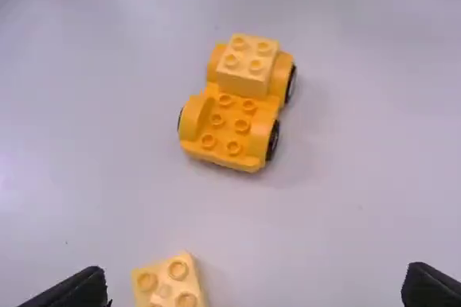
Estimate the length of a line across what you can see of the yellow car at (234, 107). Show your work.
Real size ≈ 8.8 cm
Endpoints: (217, 164), (256, 36)
Apparent size = √((256 − 217)² + (164 − 36)²) = 134 px
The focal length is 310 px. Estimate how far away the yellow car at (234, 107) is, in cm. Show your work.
Depth = focal length × real size ÷ apparent size = 310 × 8.8 ÷ 134 = 20.4 cm
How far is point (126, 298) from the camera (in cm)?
17.3
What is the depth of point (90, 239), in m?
0.187
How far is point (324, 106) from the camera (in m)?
0.228
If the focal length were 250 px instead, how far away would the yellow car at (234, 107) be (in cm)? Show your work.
Depth = focal length × real size ÷ apparent size = 250 × 8.8 ÷ 134 = 16.4 cm
